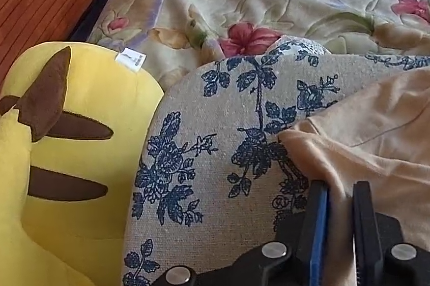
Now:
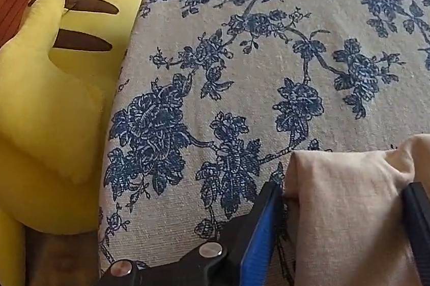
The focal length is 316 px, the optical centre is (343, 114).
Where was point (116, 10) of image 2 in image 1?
[110, 133]
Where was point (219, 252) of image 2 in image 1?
on the gripper
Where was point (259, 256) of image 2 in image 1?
on the gripper
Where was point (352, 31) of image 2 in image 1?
out of view
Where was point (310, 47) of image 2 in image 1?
out of view
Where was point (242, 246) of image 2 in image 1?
on the gripper
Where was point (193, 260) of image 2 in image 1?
on the gripper
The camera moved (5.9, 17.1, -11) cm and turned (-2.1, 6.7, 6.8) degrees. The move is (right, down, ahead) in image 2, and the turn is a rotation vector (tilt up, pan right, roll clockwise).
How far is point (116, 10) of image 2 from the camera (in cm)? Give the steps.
In image 1: (110, 133)
Lens distortion: too large to triangulate
Depth by eye ≈ 31.6 cm
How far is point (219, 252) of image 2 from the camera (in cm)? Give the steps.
In image 1: it moves with the camera, so can't triangulate
Depth by eye ≈ 7.1 cm
